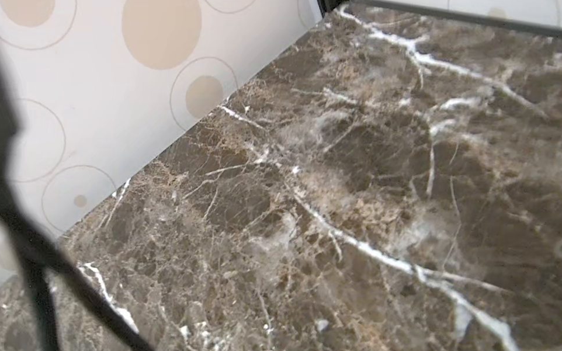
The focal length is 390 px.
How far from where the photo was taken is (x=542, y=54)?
14.04 inches

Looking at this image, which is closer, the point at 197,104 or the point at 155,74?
the point at 155,74

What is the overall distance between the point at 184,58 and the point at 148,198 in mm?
193

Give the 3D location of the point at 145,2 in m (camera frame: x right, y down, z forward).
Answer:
(-0.164, -0.195, 0.452)

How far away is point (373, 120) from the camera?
375 mm

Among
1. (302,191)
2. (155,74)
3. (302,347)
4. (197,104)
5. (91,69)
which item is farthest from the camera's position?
(197,104)

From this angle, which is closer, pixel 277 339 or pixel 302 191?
pixel 277 339

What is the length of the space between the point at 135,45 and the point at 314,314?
0.37 m

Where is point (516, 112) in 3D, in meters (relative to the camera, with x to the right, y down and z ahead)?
(0.158, -0.041, 0.328)

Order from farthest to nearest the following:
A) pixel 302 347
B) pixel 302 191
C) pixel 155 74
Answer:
pixel 155 74 > pixel 302 191 > pixel 302 347

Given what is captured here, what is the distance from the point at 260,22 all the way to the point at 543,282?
0.43 m

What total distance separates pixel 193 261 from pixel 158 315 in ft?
0.17

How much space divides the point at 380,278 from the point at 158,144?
367 mm

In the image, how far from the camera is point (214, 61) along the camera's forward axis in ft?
1.76

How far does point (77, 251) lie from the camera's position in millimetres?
405

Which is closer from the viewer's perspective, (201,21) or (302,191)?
(302,191)

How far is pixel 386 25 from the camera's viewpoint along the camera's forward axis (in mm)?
458

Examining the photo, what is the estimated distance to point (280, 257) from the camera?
0.31m

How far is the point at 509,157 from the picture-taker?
12.03 inches

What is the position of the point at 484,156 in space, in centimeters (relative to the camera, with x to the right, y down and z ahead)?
(13.2, -1.2, 31.2)

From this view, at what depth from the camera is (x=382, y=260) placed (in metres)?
0.28

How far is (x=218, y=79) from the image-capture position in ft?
1.80

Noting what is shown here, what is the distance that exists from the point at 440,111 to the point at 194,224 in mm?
224
